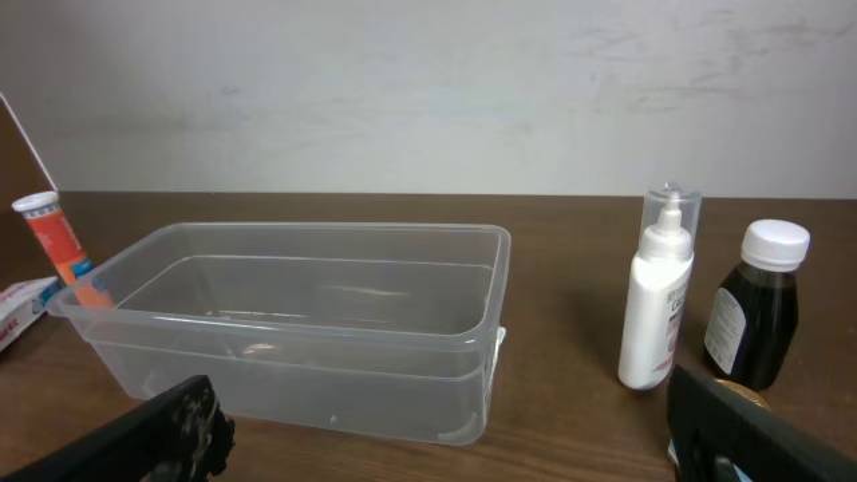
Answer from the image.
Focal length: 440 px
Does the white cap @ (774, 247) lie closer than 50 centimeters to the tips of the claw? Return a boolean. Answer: true
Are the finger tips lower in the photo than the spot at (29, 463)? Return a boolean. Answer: false
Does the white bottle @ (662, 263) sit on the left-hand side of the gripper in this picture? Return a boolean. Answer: false
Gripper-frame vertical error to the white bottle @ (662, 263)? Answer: 4.7 centimeters down
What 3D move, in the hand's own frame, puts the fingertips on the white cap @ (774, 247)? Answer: 20.2 centimeters right; 3.7 centimeters down; 15.5 centimeters forward
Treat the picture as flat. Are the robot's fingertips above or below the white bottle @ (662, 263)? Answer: below
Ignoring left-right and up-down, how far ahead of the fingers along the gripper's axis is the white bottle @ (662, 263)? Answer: approx. 15.5 centimeters
